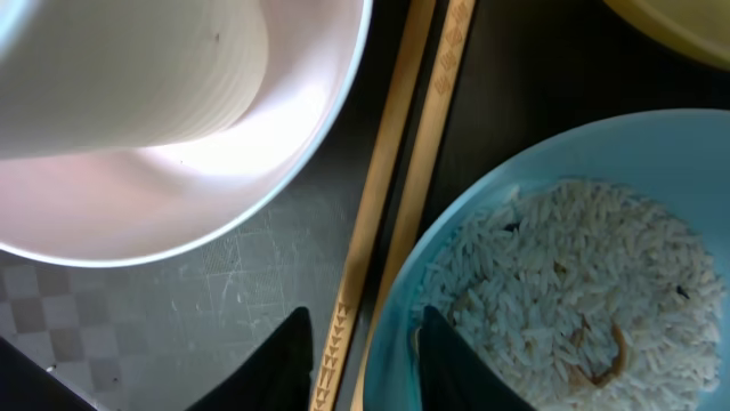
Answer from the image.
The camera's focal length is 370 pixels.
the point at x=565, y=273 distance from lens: 10.8cm
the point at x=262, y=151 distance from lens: 12.1cm
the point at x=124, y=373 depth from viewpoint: 13.3cm
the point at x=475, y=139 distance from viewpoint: 12.0cm
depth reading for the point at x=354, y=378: 12.7cm
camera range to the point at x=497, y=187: 10.6cm
